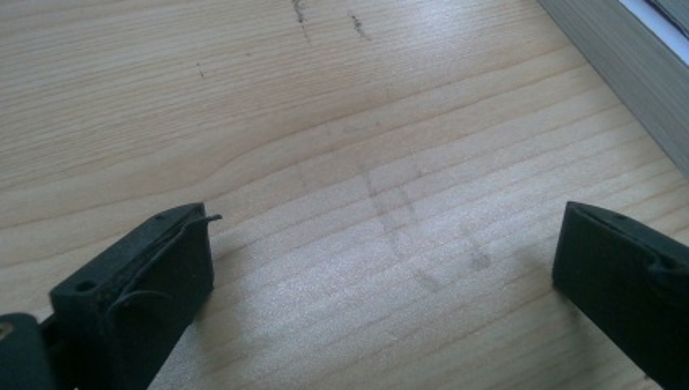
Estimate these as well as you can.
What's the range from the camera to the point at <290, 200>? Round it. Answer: ~4 inches
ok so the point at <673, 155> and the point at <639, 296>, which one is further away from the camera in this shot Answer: The point at <673, 155>
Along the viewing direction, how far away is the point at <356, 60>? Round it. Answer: ~5 inches
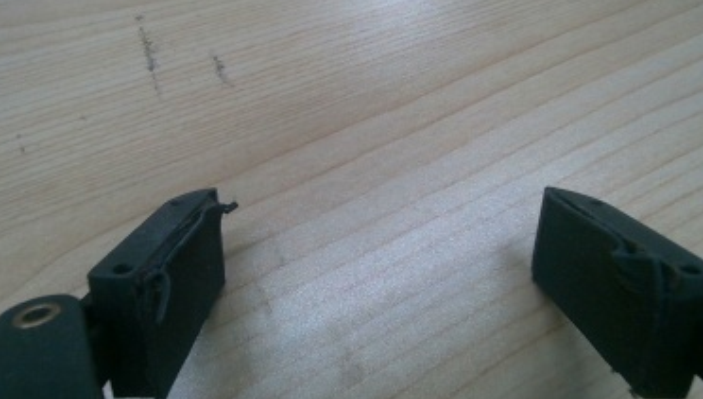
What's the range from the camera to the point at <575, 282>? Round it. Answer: ~3 inches
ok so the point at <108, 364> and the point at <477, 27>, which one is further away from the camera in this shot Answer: The point at <477, 27>
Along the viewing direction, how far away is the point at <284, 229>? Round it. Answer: ~4 inches
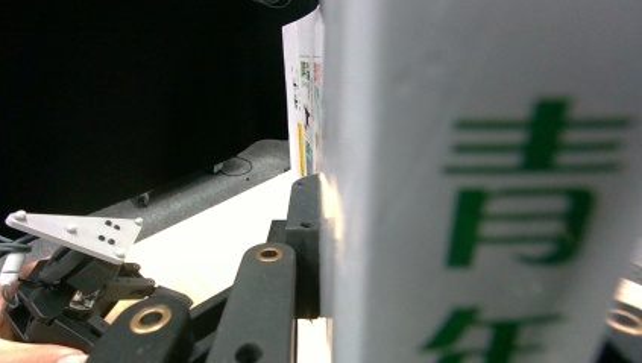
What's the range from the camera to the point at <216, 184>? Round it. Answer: ~65 inches
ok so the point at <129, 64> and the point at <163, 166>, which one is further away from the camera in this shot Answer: The point at <163, 166>
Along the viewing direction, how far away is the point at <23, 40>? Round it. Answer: ~35 inches
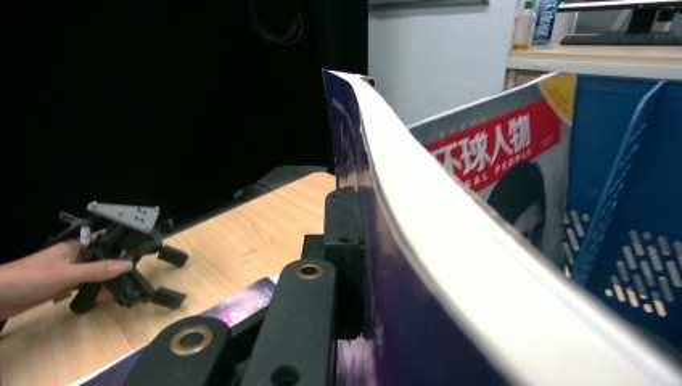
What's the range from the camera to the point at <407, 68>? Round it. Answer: ~67 inches
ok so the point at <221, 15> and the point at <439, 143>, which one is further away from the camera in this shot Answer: The point at <221, 15>
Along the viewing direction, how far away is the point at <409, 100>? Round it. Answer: ~70 inches
